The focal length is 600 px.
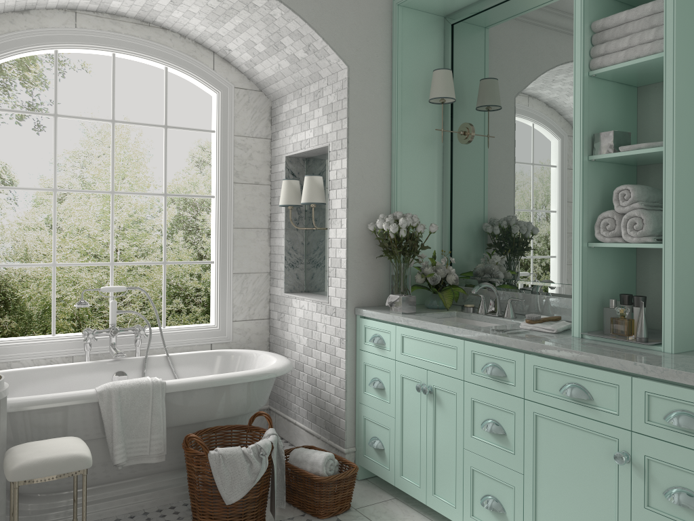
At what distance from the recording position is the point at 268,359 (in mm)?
4307

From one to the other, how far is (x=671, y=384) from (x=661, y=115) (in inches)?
56.0

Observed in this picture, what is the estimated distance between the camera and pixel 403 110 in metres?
4.16

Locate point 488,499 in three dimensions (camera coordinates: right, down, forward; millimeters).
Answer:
(697, 1296, 2946)

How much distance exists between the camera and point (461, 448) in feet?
10.3

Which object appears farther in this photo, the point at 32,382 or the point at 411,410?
the point at 32,382

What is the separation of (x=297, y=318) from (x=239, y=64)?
2057mm

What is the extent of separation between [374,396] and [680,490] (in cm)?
196

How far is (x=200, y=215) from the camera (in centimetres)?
992

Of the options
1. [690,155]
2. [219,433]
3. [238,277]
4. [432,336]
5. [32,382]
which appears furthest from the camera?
[238,277]

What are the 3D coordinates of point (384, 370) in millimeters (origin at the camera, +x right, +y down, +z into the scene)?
(234, 841, 3731)

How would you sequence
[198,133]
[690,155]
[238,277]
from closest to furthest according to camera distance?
[690,155] → [238,277] → [198,133]

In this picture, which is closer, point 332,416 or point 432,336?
point 432,336

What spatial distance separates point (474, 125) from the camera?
4.09 metres

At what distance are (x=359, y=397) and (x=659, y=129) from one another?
238 cm

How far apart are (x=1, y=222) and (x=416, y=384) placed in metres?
7.33

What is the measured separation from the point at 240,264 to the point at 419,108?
6.20 feet

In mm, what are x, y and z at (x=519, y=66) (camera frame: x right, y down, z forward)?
(1081, -1058, 3762)

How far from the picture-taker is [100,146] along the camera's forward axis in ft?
29.8

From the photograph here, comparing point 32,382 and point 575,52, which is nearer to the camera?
point 575,52

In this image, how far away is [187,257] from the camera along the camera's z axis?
9.79 meters

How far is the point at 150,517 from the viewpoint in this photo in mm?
3431

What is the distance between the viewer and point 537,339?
280 centimetres
